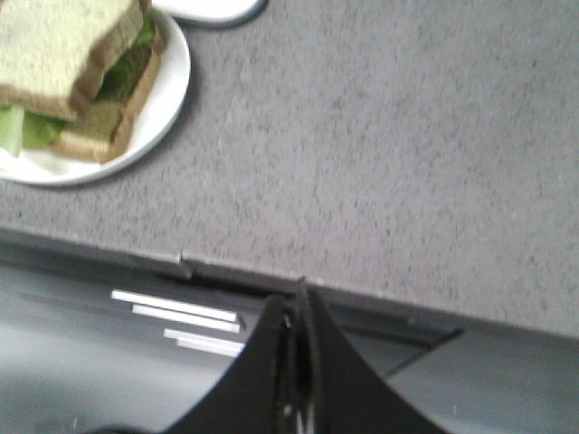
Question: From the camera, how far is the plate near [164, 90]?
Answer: Roughly 35.5 centimeters.

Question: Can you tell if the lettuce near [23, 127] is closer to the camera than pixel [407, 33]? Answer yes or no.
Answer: Yes.

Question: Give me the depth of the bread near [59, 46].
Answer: Roughly 29.2 centimeters.

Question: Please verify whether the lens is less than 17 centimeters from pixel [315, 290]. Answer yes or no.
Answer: No.

